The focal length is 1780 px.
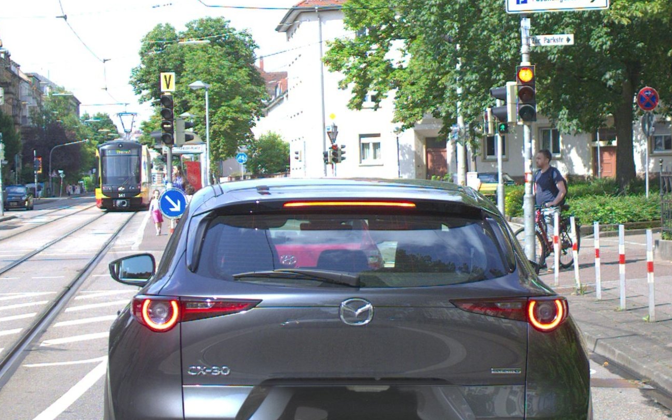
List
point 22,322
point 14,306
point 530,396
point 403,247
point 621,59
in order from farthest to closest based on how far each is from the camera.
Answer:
point 621,59 → point 14,306 → point 22,322 → point 403,247 → point 530,396

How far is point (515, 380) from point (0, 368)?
8.86 m

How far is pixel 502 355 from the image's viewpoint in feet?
20.0

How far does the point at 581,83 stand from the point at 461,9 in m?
3.59

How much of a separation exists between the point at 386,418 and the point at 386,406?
70 mm

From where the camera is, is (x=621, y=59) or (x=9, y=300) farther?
(x=621, y=59)

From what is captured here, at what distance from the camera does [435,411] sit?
616cm

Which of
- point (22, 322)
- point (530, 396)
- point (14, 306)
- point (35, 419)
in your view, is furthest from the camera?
point (14, 306)

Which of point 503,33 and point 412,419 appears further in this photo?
point 503,33

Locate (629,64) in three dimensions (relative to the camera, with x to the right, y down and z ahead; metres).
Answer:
(7.22, -3.55, 44.09)

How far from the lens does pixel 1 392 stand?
1296cm

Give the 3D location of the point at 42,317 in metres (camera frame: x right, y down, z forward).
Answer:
(-3.25, 1.18, 19.75)

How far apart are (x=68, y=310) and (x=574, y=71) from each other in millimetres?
28844

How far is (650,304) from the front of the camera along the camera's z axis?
63.4 feet

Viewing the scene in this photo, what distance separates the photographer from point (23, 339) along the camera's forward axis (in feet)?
55.2

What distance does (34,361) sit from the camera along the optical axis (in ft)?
48.9

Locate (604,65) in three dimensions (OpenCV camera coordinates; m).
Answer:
(7.12, -3.80, 47.44)

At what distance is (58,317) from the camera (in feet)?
64.3

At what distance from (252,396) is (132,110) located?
32953 mm

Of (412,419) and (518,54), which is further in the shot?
(518,54)

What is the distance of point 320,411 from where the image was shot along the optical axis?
6096 millimetres

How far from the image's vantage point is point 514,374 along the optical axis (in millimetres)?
6092

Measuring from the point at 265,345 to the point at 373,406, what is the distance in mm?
435
